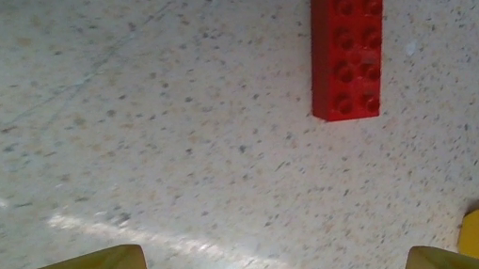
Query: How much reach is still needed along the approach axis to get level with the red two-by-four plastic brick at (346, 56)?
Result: Approximately 11.3cm.
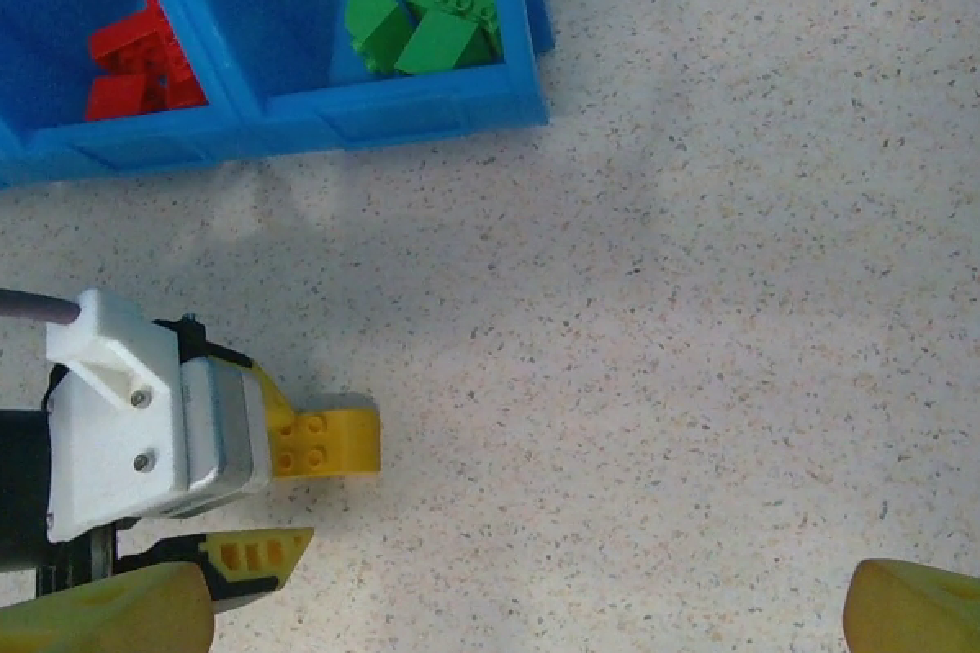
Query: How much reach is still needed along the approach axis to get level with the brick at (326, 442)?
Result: Approximately 19.6cm.
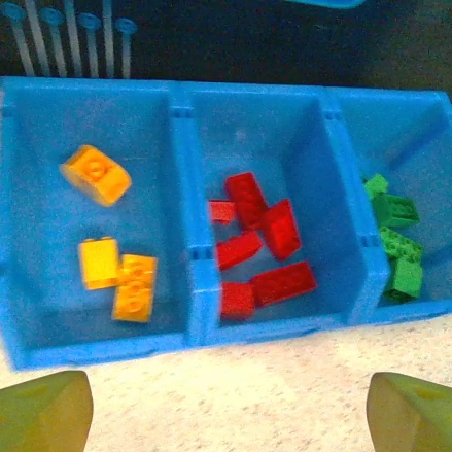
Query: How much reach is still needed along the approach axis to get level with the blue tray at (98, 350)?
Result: Approximately 18.7cm.
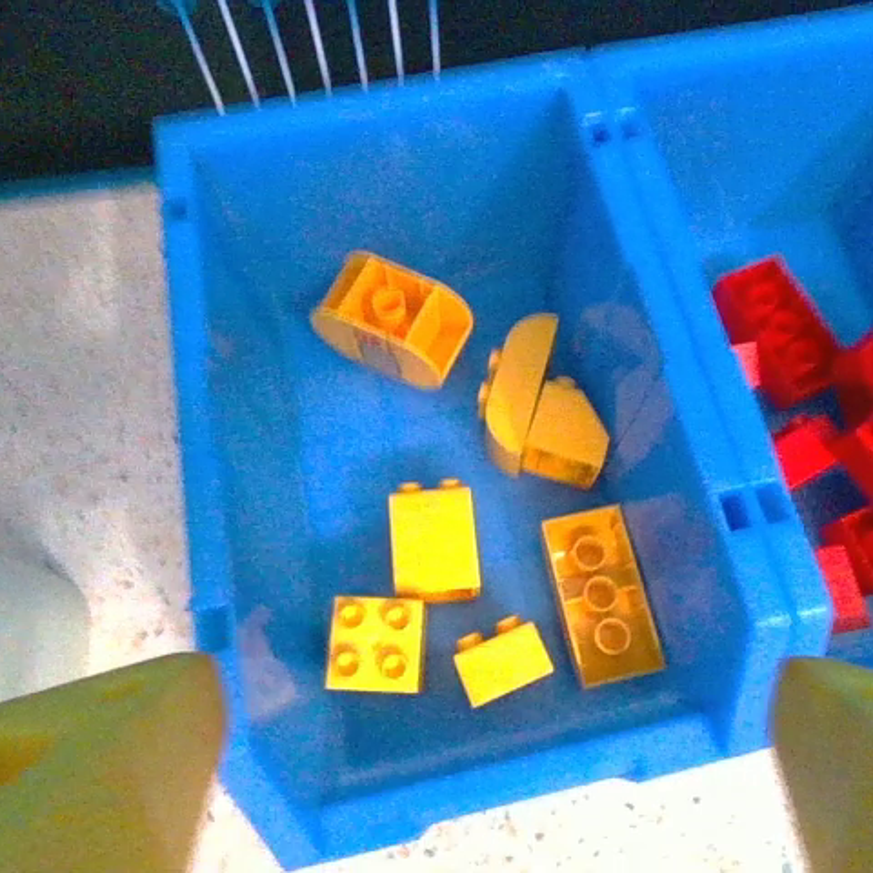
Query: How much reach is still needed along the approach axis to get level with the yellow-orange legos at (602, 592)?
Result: Approximately 14.7cm.
